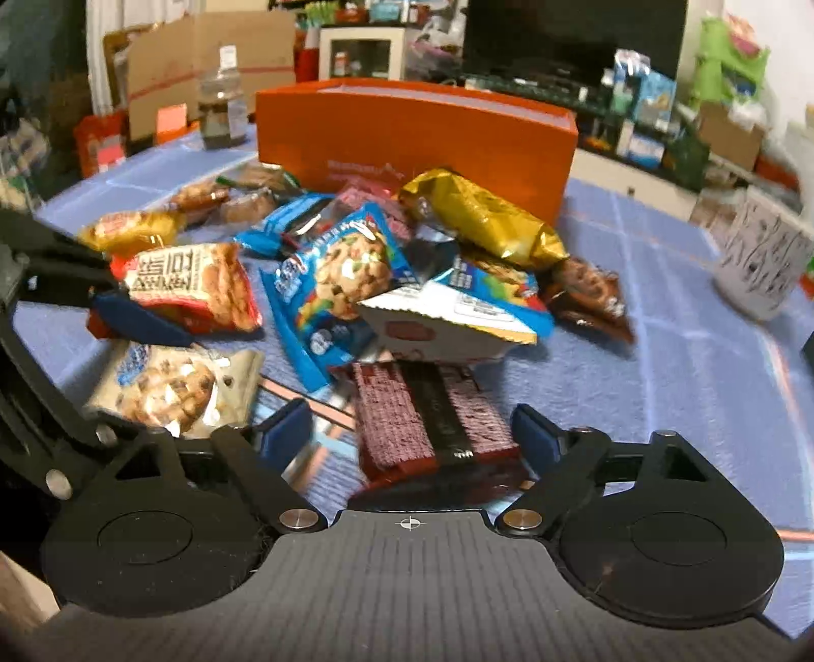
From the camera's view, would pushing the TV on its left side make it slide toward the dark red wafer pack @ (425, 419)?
No
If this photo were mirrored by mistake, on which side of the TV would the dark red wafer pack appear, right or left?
Right
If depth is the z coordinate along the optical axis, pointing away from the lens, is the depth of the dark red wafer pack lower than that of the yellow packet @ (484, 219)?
Yes
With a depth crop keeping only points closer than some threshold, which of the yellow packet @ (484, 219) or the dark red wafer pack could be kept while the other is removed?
The dark red wafer pack
